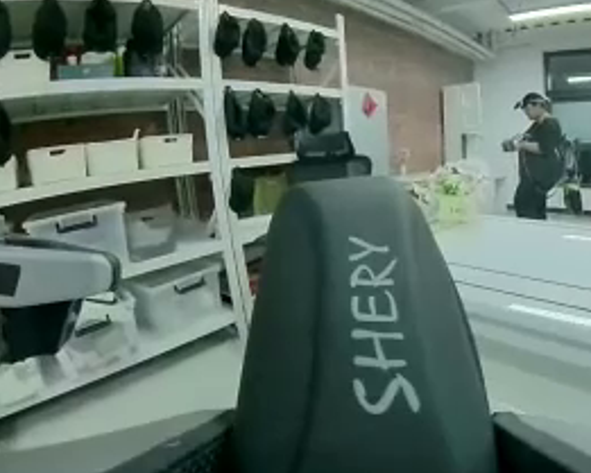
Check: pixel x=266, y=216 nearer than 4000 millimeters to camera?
yep

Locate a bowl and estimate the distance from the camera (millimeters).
no bowl in this image

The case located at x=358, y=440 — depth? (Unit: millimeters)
69

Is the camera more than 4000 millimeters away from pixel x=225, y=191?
nope

